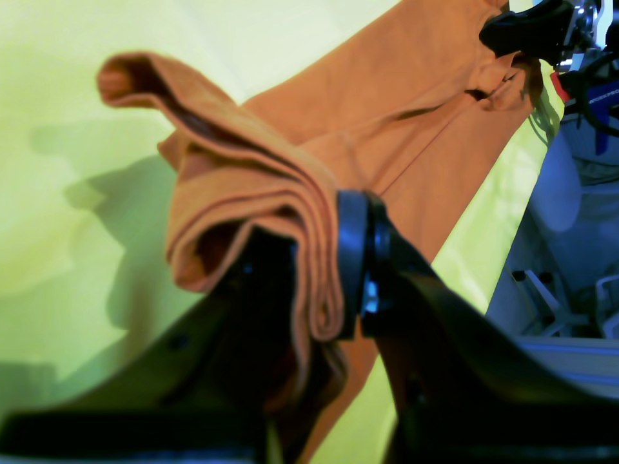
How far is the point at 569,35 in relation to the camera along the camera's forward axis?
0.370 meters

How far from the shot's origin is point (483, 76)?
1.206 ft

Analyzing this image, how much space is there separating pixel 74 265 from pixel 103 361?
0.130ft

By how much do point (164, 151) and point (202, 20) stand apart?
80mm

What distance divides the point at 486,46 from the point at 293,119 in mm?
316

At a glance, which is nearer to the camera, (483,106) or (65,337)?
(65,337)

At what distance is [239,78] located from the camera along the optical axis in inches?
7.87

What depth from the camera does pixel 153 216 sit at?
0.160 meters

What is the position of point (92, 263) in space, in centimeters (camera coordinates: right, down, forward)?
(-8.7, 1.3, 14.6)

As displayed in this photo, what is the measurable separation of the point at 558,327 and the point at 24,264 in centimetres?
246.5

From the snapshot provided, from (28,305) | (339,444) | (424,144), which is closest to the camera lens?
(28,305)

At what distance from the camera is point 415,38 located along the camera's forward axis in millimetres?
310

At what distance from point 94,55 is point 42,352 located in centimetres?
12.2

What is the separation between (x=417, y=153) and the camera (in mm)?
279

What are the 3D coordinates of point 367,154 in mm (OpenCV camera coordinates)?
(40, -53, 237)

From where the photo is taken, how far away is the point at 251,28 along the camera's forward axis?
0.689 ft

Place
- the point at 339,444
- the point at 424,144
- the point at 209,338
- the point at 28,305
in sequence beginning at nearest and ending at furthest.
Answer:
the point at 209,338
the point at 28,305
the point at 339,444
the point at 424,144

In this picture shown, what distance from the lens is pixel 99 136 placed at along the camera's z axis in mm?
153

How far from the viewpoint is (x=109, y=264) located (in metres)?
0.148

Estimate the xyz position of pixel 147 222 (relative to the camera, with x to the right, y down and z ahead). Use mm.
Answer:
(-71, -4, 158)

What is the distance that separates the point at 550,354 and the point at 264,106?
343 millimetres

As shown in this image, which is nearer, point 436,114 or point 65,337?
point 65,337
